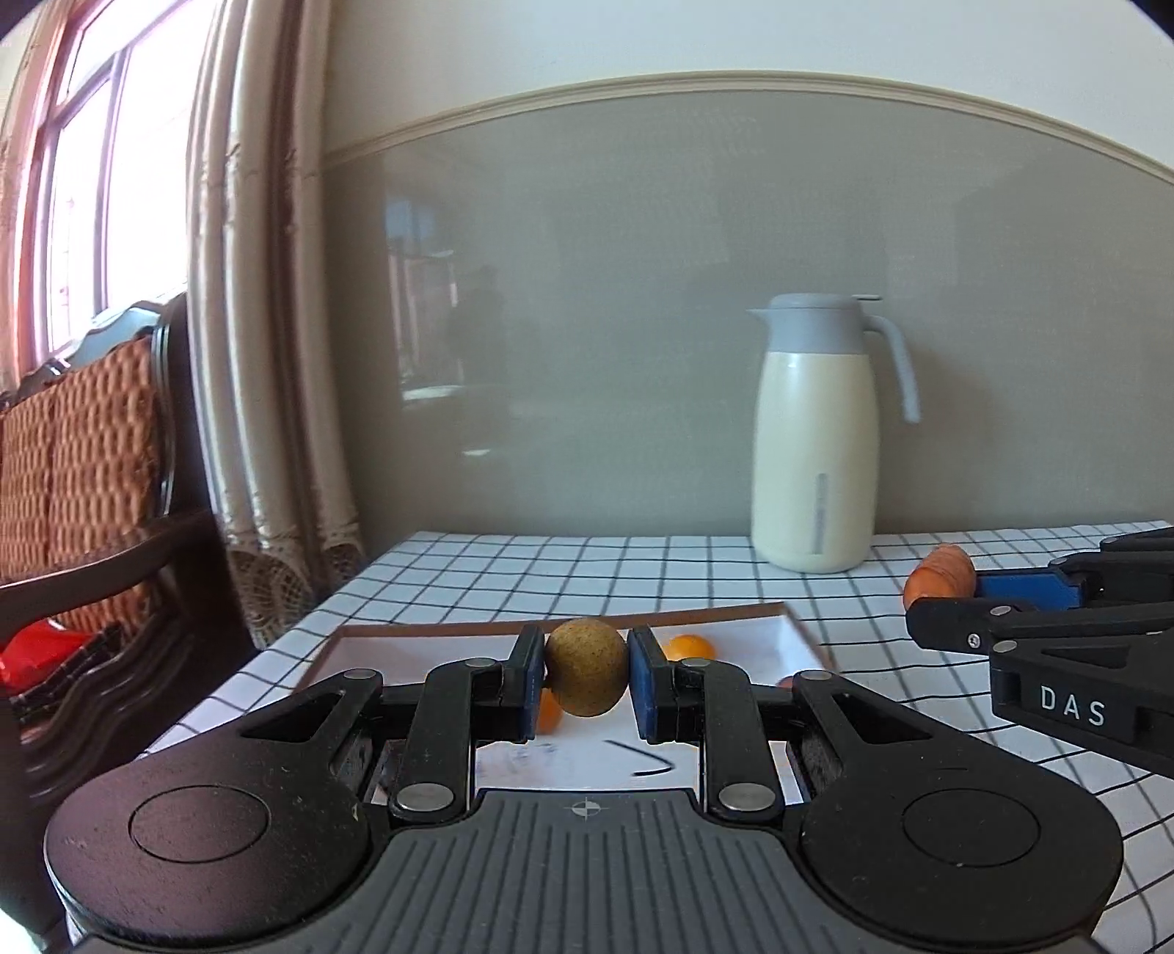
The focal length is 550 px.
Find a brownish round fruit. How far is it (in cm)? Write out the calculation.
Position in the image: (585, 650)
Endpoints: (585, 618), (588, 716)
Size in the image = sqrt((588 - 585)^2 + (716 - 618)^2) = 98 px
True size: about 2.5 cm
Distance = focal length * true size / size in the image = 550 * 2.5 / 98 = 14.0 cm
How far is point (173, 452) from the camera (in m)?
0.620
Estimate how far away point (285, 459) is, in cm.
61.9
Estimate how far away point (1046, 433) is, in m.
0.521
